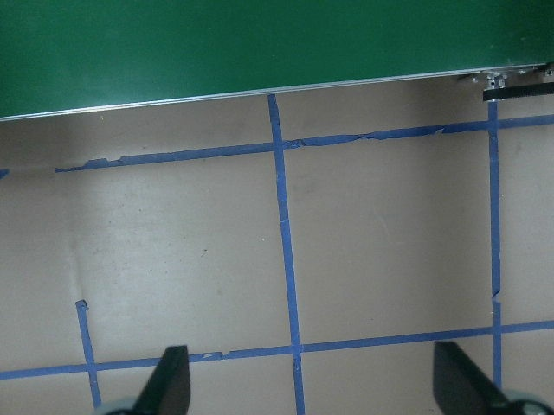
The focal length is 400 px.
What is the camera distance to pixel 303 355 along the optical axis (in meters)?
0.48

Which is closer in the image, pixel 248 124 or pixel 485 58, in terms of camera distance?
pixel 485 58

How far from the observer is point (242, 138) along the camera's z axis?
1.451ft

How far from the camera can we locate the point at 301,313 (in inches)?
18.52

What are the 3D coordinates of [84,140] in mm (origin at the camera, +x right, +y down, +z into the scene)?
(-216, -73, 441)

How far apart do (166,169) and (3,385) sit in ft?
1.09

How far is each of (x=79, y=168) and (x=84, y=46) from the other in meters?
0.14

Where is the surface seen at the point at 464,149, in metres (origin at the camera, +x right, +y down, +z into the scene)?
(0.205, -0.064, 0.445)

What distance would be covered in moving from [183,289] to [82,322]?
128mm

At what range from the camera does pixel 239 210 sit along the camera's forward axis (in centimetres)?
45.3

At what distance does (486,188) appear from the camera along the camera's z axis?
0.45 metres

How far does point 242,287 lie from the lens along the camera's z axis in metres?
0.47

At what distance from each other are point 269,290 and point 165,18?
0.30m

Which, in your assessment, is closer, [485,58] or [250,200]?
[485,58]

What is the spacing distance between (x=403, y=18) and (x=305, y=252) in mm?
257

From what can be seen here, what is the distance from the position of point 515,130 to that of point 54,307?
0.56 meters

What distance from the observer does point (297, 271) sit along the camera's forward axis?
46.3 centimetres

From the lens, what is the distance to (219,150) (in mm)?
443

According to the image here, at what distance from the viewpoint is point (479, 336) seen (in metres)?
0.48

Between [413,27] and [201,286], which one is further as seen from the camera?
[201,286]

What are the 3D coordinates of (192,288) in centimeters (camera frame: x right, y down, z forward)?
(-10.2, 9.5, 46.6)
